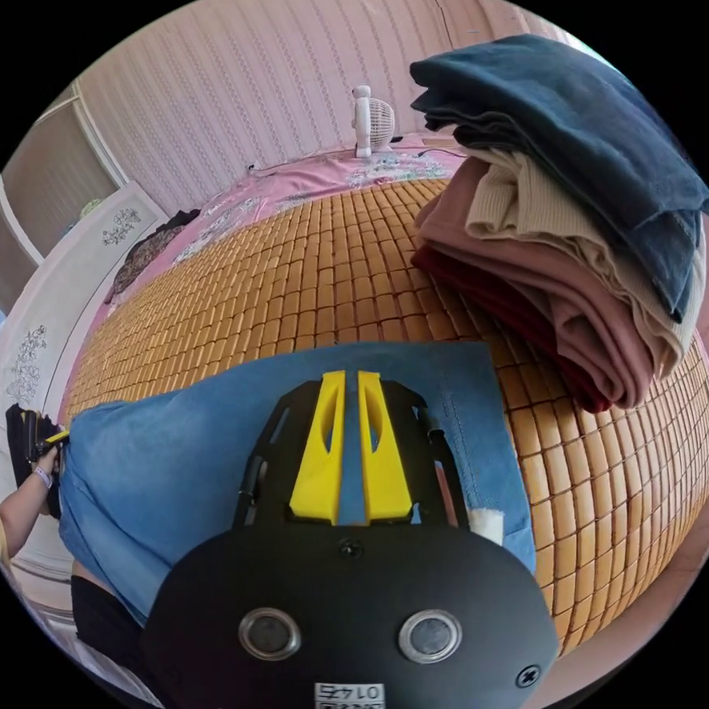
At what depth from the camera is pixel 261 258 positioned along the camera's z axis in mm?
366

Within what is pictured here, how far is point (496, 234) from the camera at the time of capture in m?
0.116

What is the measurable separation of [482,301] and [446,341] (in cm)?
4.9

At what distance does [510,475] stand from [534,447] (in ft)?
0.107

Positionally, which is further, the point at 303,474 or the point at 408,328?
the point at 408,328

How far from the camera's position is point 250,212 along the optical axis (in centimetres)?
57.0

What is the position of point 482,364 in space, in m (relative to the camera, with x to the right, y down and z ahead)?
(0.110, 0.007, 0.175)

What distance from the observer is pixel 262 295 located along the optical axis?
30.3 centimetres

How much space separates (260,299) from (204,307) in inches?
5.36

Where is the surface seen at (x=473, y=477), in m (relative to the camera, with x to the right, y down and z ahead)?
(0.084, 0.085, 0.130)

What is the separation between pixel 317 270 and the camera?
0.307 metres

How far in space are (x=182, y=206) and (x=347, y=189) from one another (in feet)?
5.208

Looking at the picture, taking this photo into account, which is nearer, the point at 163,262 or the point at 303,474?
the point at 303,474

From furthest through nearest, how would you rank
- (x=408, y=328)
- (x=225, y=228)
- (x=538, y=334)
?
(x=225, y=228), (x=408, y=328), (x=538, y=334)

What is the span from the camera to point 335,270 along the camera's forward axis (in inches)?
11.54

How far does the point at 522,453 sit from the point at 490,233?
15.9cm

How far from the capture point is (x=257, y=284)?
323 mm

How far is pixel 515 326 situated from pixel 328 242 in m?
0.298

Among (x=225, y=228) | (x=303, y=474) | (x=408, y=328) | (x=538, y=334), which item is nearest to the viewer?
(x=303, y=474)

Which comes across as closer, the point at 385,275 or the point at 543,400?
the point at 543,400

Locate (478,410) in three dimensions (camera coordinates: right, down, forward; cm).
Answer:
(9.7, 4.1, 15.5)

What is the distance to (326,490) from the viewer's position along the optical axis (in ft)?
0.195

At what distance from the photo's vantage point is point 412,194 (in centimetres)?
38.8
